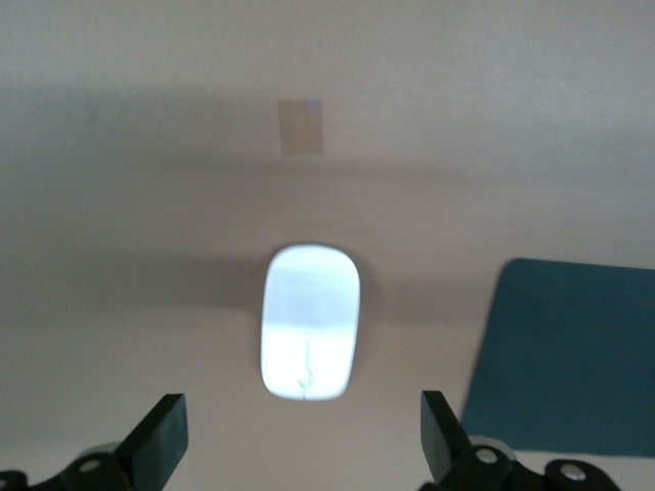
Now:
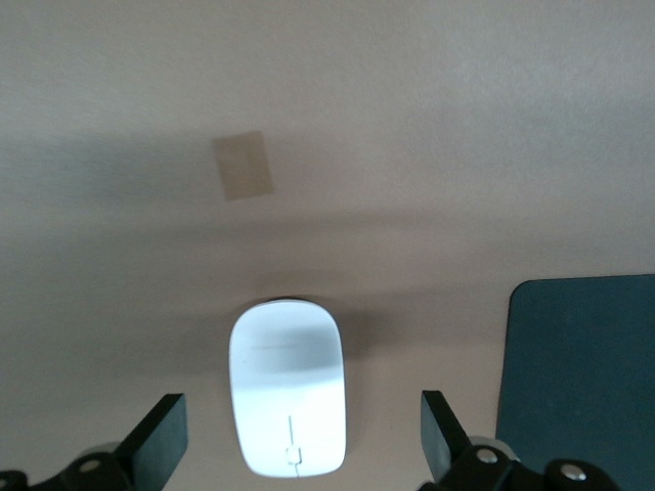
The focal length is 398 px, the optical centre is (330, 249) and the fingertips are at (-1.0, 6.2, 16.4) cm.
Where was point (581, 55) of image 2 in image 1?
[592, 78]
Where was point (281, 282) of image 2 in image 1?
[317, 230]
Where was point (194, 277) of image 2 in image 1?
[243, 215]
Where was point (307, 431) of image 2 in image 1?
[320, 358]
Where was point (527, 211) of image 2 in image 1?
[527, 200]
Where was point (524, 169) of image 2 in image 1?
[530, 164]
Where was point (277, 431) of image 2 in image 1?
[295, 354]
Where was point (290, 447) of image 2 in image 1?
[303, 369]
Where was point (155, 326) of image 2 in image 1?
[202, 254]
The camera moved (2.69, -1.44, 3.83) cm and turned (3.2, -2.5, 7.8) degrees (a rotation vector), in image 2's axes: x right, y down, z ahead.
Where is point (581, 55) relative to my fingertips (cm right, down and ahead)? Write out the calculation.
Same point in image 1: (592, 78)
Lens distortion: small
Without the rotation = (592, 78) rotated by (-3.2, 2.5, -7.8) degrees = (586, 64)
Shift in y = 64 - 55 = 9 px, too small to triangulate
Depth by eye ≈ 18.0 cm
Right of the camera ≈ 11.5 cm
Down from the camera ≈ -8.9 cm
From the fingertips = (right, down, depth) - fingertips = (11.5, -8.9, 18.0) - (-1.0, 6.2, 16.4) = (12.5, -15.1, 1.6) cm
Between the fingers? no
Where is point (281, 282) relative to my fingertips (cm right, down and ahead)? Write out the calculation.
Same point in image 1: (317, 230)
Lens distortion: small
Without the rotation = (317, 230) rotated by (-3.2, 2.5, -7.8) degrees = (333, 253)
Shift in x = 333 - 281 = 52 px
Pixels from centre = 333 - 330 = 3 px
Depth = (focal length · move right - pixels from centre · move ahead) / shift = (398 · 2.69 - 3 · 3.83) / 52 = (1070.62 - 11.49) / 52 = 1059.13 / 52 = 20.4 cm
Right of the camera = (x - centre x) · depth / focal length = (281 - 330) · 20.4 / 398 = -2.5 cm
Down from the camera = (y - centre y) · depth / focal length = (282 - 249) · 20.4 / 398 = 1.7 cm
From the fingertips = (right, down, depth) - fingertips = (-2.5, 1.7, 20.4) - (-1.0, 6.2, 16.4) = (-1.5, -4.5, 4.0) cm
Between the fingers? no
